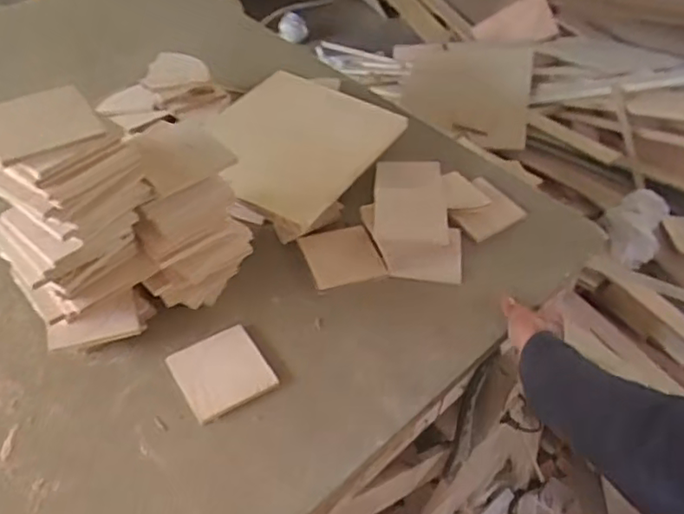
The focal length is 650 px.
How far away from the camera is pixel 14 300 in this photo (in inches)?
32.59

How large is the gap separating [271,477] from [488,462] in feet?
2.439

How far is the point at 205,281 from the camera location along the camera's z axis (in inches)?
31.86

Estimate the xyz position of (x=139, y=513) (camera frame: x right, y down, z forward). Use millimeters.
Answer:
(-202, 256, 650)

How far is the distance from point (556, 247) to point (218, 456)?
0.538m

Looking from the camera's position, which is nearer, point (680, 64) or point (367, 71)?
point (680, 64)

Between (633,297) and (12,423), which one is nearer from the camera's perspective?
(12,423)

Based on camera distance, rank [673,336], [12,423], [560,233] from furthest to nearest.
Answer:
[673,336] > [560,233] > [12,423]

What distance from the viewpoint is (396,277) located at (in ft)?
2.863

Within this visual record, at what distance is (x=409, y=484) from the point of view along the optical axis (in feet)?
3.954

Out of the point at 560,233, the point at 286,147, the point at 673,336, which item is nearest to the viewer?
the point at 560,233

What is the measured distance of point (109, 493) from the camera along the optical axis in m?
0.662

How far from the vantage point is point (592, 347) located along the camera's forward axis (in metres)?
1.328

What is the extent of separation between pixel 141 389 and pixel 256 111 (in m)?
0.460

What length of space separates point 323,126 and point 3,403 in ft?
1.987

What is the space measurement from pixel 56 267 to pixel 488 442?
92.5cm

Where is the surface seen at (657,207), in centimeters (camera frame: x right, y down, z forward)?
(62.9, -9.9, 129.8)

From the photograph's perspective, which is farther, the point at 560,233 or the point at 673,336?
the point at 673,336

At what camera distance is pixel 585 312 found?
134.6 centimetres

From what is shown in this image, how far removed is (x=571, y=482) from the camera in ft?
4.669

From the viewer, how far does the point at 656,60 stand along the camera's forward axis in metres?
1.524

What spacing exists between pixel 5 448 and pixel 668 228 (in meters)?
1.245

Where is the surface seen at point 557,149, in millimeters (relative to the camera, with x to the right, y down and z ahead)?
(484, -240, 1461)
